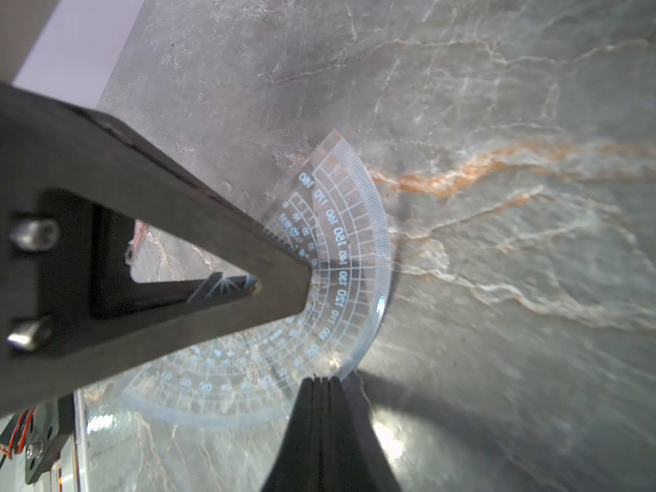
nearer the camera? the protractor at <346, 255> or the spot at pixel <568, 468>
The spot at pixel <568, 468>

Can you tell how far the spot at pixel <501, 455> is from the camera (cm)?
7.3 cm

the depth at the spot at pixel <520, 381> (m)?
0.074 m

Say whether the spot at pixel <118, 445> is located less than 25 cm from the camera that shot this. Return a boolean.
True

